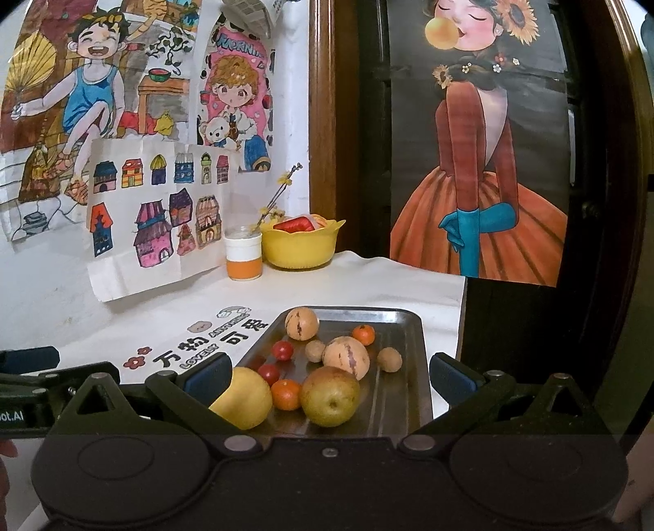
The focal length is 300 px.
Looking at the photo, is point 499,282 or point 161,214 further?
point 499,282

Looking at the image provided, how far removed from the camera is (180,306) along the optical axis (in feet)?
1.62

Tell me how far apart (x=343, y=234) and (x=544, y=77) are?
855 millimetres

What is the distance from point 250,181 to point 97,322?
0.47 metres

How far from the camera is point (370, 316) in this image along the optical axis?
0.44 metres

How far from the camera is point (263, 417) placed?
0.23 meters

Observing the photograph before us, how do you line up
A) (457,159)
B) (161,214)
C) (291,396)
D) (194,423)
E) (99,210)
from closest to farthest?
(194,423)
(291,396)
(99,210)
(161,214)
(457,159)

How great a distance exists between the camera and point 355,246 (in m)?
0.97

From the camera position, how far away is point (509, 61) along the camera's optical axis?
645mm

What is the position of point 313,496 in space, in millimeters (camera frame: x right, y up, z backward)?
(-3, -36, -42)

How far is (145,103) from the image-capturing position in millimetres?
382

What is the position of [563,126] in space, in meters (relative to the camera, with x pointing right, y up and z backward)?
(0.727, 0.485, -0.648)

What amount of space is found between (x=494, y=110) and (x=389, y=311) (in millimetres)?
756

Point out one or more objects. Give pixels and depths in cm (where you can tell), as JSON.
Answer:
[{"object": "lemon", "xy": [244, 398], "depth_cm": 22.5}, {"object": "yellow bowl", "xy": [301, 247], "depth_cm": 64.8}, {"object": "drawings", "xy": [94, 82]}]

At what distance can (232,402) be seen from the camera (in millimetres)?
221

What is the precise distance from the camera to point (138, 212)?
16.61 inches

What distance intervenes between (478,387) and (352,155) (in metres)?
0.88

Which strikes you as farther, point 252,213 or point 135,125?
point 252,213
